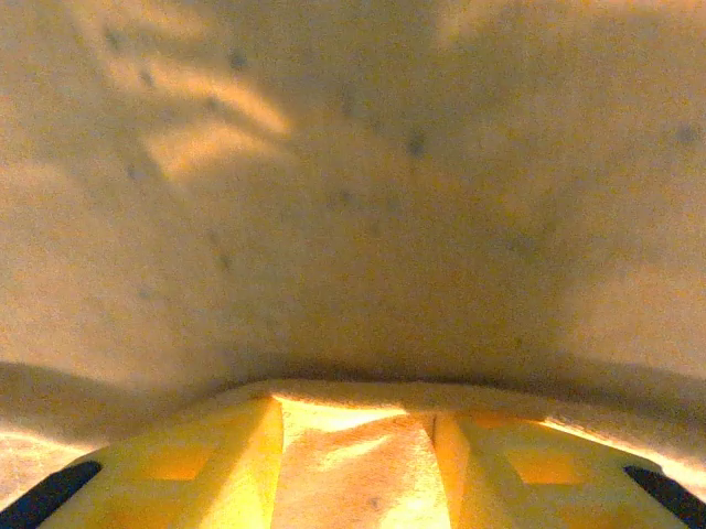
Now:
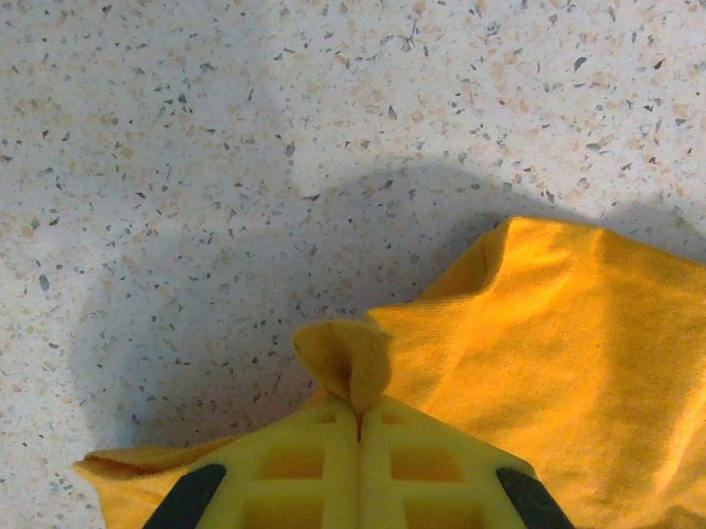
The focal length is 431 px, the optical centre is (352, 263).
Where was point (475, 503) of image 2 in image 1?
on the gripper
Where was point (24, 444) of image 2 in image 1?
out of view
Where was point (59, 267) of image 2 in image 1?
out of view
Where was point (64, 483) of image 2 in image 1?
out of view
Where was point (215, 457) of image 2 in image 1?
on the gripper
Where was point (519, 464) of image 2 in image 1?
on the gripper
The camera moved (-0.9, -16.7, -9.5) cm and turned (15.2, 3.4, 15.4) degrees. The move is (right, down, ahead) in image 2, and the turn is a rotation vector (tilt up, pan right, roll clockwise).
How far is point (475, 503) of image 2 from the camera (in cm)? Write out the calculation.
Match in image 1: it moves with the camera, so can't triangulate
Depth ≈ 5.6 cm
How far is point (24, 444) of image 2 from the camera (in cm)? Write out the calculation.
Match in image 1: out of view, so can't triangulate
Depth ≈ 15.5 cm
